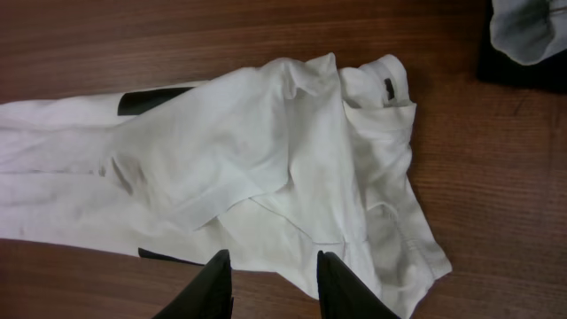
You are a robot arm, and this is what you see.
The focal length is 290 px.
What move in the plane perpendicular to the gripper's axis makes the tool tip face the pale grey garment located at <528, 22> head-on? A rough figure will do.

right 12 cm / up 7 cm

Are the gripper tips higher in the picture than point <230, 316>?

yes

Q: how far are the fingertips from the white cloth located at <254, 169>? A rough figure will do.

about 10 cm

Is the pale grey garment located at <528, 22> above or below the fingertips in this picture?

above

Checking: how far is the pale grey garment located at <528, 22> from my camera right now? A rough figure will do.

about 14 cm

